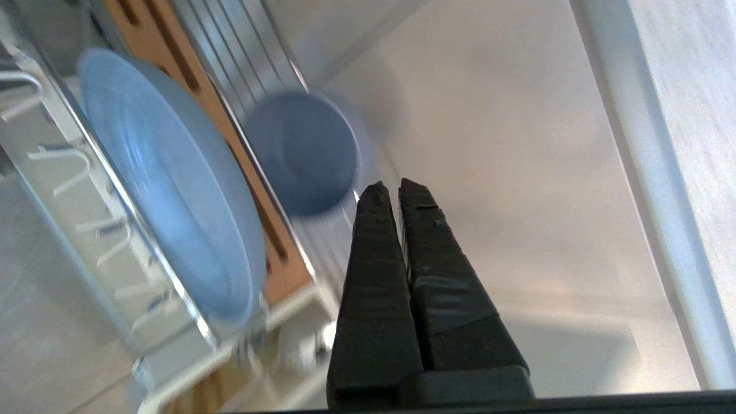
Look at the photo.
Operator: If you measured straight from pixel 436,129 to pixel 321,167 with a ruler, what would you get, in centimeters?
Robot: Approximately 13.0 centimeters.
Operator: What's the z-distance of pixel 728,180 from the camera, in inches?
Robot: I'd say 8.6 inches.
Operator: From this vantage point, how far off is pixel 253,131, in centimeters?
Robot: About 37.5 centimeters.
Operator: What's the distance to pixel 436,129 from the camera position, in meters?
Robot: About 0.398 meters.
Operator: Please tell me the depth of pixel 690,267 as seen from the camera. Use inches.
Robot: 10.0 inches.
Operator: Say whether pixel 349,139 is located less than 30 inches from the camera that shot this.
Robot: yes
